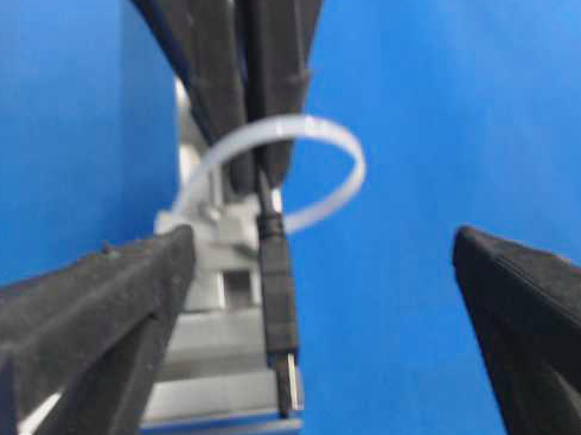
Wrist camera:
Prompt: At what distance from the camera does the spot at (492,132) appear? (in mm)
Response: The depth of the spot at (492,132) is 264 mm.

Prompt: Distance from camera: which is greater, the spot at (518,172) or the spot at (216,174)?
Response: Out of the spot at (518,172) and the spot at (216,174), the one further from the camera is the spot at (518,172).

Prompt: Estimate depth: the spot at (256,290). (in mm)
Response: The spot at (256,290) has a depth from the camera of 199 mm.

